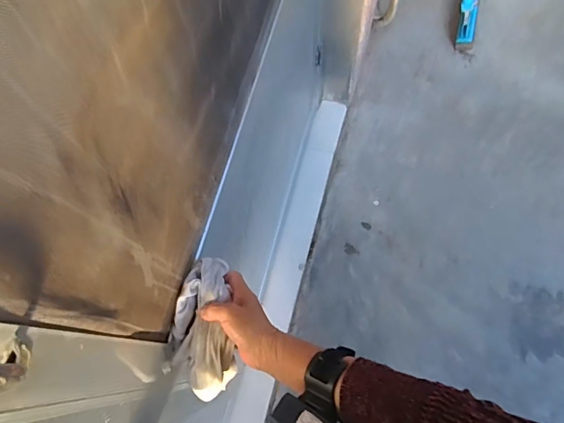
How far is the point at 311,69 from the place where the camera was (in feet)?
4.105

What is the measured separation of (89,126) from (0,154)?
0.321 feet

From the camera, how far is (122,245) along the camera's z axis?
40.0 centimetres

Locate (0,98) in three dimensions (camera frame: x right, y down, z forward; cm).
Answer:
(-14.7, -5.9, 23.4)

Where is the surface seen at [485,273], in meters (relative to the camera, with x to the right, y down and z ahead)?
(0.591, 0.181, 1.301)

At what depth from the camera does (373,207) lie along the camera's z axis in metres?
1.366

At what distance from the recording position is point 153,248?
46.7cm

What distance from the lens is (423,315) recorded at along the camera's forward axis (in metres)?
1.271

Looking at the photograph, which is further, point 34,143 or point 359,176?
point 359,176

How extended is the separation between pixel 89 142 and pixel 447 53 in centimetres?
147.9

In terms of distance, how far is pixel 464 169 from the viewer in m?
1.386

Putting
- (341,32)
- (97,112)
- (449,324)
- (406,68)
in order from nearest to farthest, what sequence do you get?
(97,112), (341,32), (449,324), (406,68)

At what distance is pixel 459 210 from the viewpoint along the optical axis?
53.34 inches

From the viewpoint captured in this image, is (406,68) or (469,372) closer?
(469,372)

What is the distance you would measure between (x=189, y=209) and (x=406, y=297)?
91.1 centimetres

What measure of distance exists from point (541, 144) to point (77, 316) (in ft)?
4.868

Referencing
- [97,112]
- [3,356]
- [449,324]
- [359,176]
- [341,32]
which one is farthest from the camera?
[359,176]

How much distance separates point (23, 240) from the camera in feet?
0.883

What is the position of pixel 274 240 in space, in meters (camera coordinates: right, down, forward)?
(-0.021, 0.084, 1.297)

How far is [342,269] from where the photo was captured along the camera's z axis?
1312 mm

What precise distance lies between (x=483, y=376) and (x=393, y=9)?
1153 millimetres

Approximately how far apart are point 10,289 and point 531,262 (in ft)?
4.452
